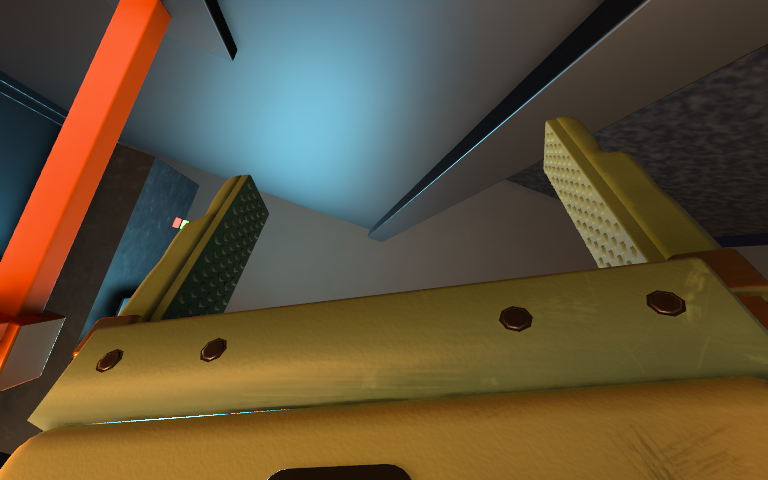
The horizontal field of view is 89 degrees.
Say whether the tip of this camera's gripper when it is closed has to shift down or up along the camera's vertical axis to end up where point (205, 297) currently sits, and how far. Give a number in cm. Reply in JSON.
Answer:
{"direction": "down", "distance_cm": 4.3}

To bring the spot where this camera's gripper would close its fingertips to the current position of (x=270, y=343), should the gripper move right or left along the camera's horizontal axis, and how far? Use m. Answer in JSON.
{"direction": "left", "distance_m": 0.023}

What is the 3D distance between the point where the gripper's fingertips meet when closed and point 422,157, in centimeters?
40.5

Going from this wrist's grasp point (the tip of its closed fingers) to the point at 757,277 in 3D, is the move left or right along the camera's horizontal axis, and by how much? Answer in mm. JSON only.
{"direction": "right", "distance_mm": 62}

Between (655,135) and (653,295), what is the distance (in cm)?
214.9

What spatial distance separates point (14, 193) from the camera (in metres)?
1.127

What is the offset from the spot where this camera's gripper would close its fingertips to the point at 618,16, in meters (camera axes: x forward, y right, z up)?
(0.041, 0.112, 0.084)

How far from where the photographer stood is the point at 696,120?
1586 millimetres

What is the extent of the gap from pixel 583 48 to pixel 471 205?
8.807ft

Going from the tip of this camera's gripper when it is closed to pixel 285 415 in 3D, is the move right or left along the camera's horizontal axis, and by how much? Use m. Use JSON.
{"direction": "left", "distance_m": 0.018}

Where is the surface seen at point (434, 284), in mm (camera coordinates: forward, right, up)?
(2764, 359, -316)

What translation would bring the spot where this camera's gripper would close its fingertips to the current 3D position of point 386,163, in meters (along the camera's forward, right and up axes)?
(0.472, 0.000, 0.096)

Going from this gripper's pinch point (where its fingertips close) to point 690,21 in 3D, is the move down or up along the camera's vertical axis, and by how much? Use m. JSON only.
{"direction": "up", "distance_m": 0.072}

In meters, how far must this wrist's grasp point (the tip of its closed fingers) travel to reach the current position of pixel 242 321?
0.094

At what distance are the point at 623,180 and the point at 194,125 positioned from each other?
0.859 metres

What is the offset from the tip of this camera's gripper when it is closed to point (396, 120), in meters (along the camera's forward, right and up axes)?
(0.303, 0.011, 0.113)

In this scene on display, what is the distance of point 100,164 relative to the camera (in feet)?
1.094

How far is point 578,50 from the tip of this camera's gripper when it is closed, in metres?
0.154

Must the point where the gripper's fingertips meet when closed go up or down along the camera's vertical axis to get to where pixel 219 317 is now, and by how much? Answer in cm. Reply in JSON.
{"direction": "down", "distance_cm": 4.1}

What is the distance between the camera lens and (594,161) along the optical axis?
108 mm
